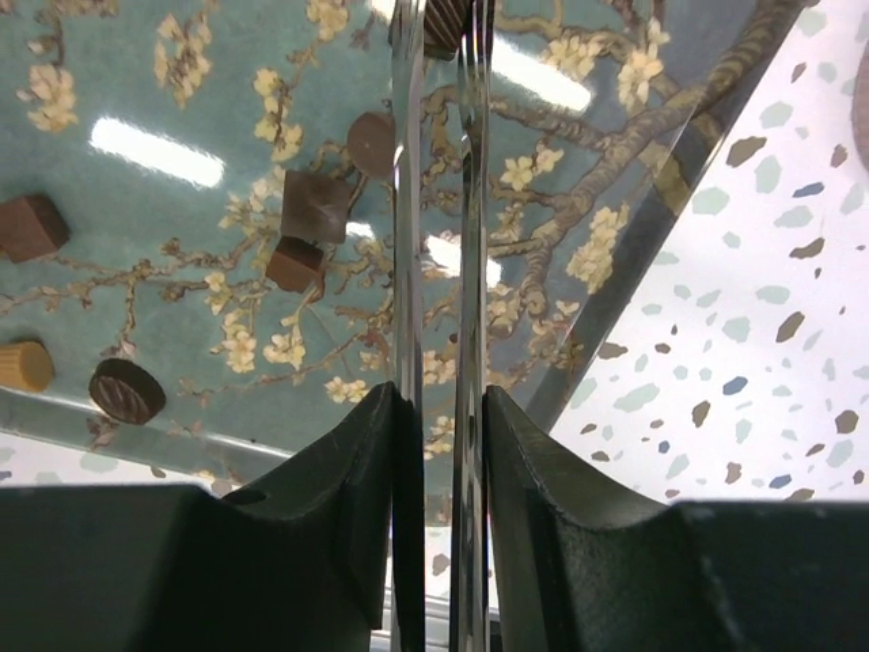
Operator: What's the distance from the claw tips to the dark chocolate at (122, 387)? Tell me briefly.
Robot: Looks like 18.4 cm.
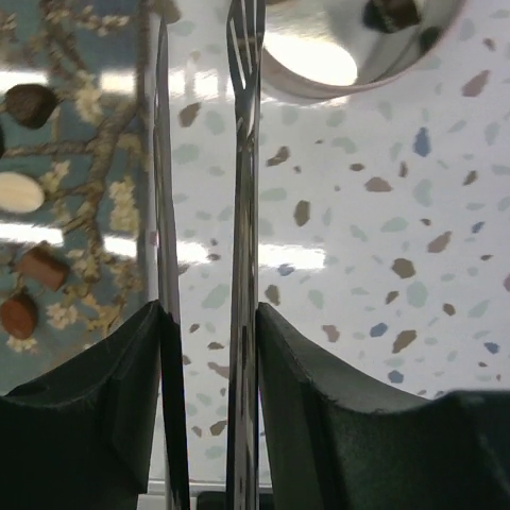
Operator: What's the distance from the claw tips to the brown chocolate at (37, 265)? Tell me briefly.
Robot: Looks like 20.7 cm.
